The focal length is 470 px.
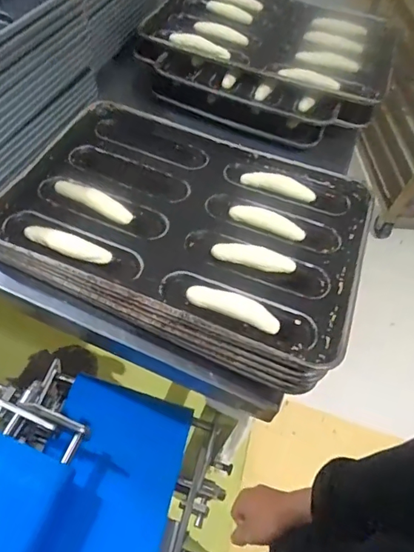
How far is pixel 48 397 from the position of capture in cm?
76.5

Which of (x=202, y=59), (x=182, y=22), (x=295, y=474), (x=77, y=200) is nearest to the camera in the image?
(x=77, y=200)

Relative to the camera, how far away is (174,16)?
112.8 cm

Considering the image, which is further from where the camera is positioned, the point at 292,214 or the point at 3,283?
the point at 292,214

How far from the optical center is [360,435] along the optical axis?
1.57 meters

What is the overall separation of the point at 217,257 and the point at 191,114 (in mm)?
453

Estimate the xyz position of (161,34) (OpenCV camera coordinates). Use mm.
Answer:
(-102, -546, 1022)

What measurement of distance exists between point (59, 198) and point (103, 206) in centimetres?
7.1

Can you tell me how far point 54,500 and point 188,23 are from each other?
1075mm

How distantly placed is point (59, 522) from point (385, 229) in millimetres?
1891

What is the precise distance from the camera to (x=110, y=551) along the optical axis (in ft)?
2.21

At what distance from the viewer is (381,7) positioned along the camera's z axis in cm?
241.2

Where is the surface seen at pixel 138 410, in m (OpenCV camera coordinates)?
(-0.110, 0.214, 0.758)

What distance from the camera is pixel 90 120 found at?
857 mm

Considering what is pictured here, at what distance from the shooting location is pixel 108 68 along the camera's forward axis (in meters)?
0.99

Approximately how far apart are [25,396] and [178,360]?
0.23m

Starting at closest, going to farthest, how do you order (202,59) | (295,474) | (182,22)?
(202,59) < (182,22) < (295,474)

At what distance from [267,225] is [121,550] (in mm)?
515

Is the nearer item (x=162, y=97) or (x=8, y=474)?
(x=8, y=474)

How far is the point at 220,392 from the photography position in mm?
654

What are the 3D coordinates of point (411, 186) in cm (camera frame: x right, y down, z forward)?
(81.0, -35.9, 188.9)

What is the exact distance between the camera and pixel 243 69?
988mm

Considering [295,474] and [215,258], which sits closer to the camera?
[215,258]
